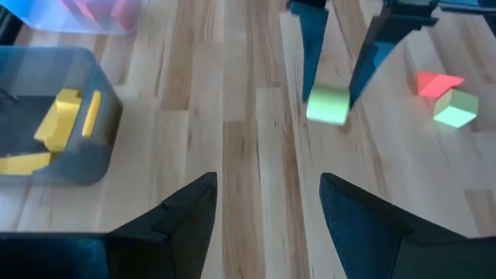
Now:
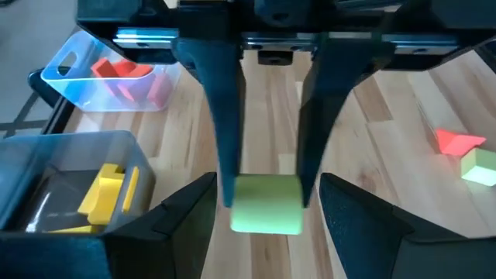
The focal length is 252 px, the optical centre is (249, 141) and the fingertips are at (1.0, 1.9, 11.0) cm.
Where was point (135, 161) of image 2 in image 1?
[96, 85]
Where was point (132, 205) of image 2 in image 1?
[93, 131]
